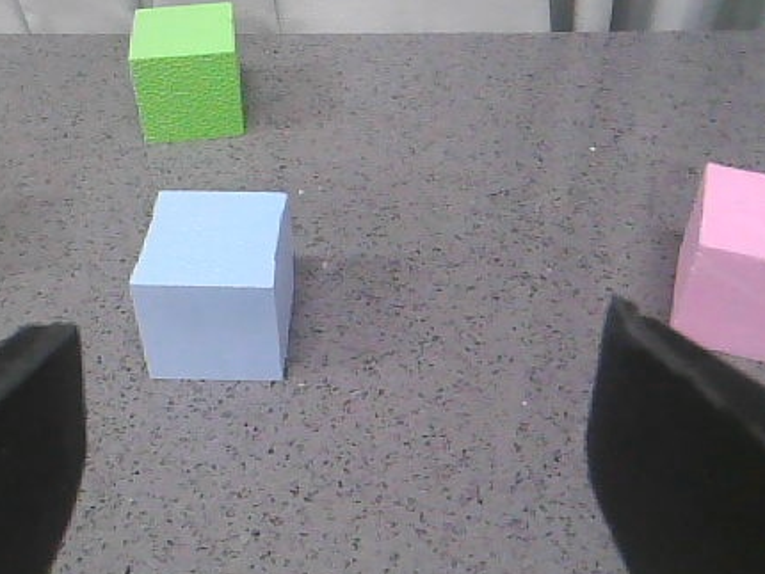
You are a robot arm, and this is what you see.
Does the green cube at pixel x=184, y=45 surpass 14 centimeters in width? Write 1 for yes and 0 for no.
0
